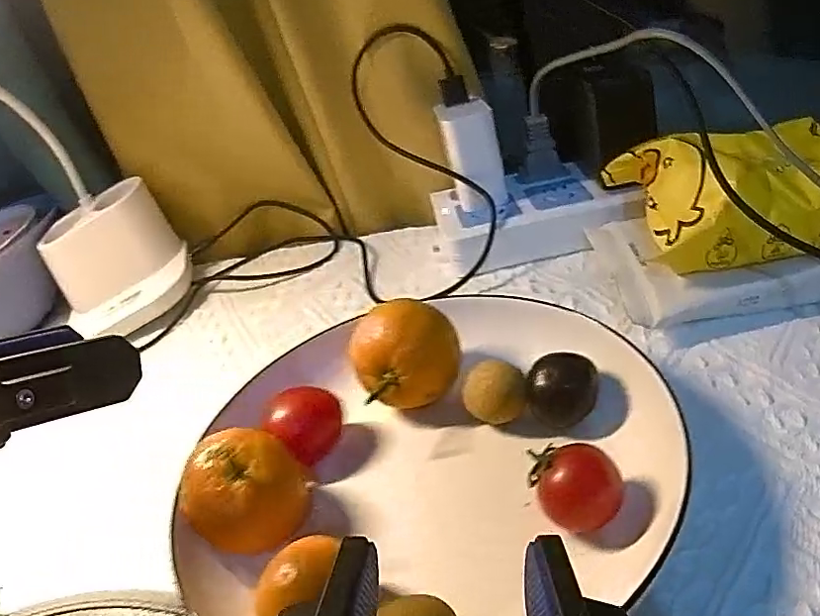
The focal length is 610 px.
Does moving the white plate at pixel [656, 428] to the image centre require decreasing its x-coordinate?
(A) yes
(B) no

A

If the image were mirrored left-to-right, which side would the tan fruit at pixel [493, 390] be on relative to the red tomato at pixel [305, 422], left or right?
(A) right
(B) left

B

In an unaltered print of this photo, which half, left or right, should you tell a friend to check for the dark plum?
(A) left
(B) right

B

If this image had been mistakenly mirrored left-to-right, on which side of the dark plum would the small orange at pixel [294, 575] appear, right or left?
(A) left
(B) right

B

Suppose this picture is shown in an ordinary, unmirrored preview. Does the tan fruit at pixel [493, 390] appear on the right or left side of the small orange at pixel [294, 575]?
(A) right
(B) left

A

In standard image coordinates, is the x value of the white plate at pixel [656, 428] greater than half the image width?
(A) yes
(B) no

A

